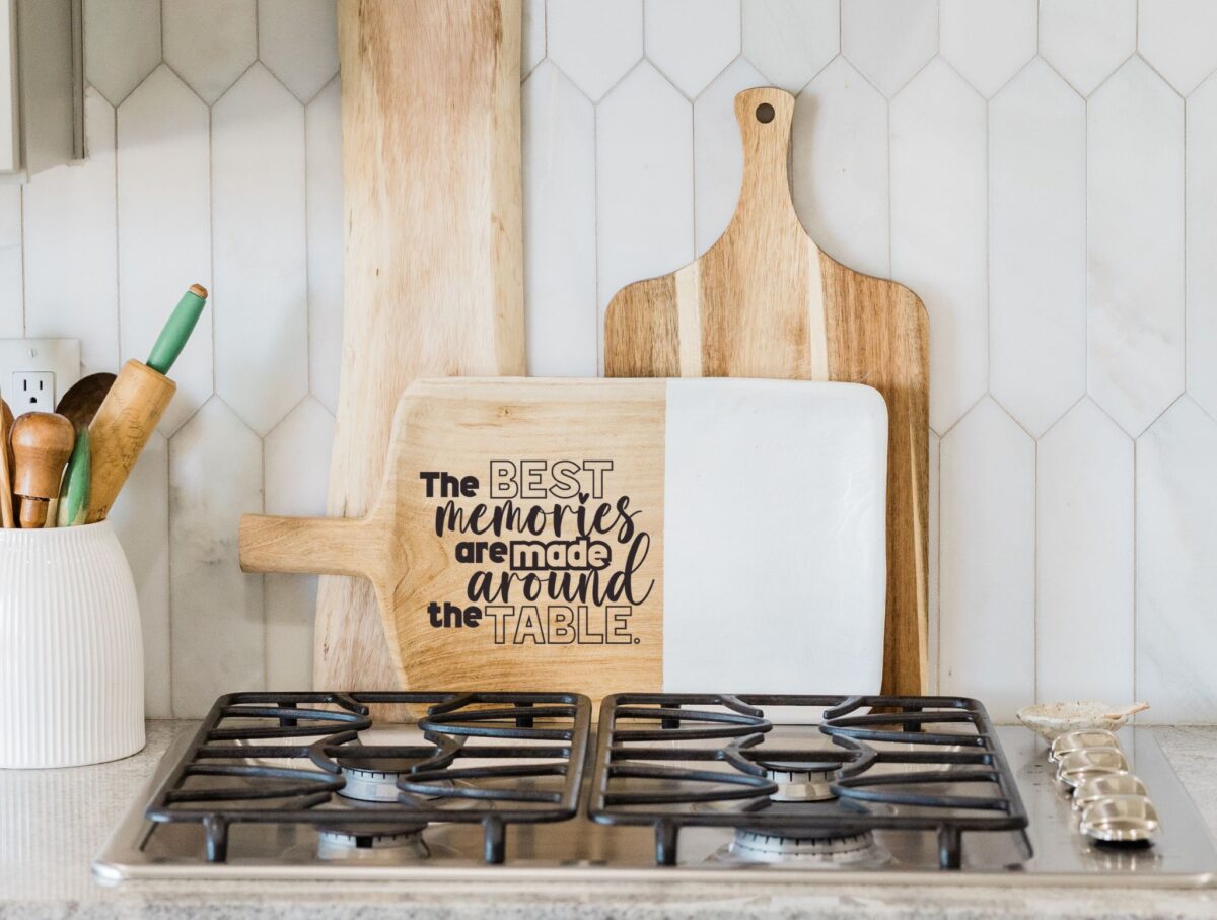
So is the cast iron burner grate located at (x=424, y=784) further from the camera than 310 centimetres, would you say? No
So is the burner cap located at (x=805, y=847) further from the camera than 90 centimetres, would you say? Yes
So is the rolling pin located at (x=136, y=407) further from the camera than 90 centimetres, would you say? Yes
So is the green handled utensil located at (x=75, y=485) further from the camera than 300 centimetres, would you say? No
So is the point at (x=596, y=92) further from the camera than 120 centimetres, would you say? Yes
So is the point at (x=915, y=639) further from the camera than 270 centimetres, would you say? No
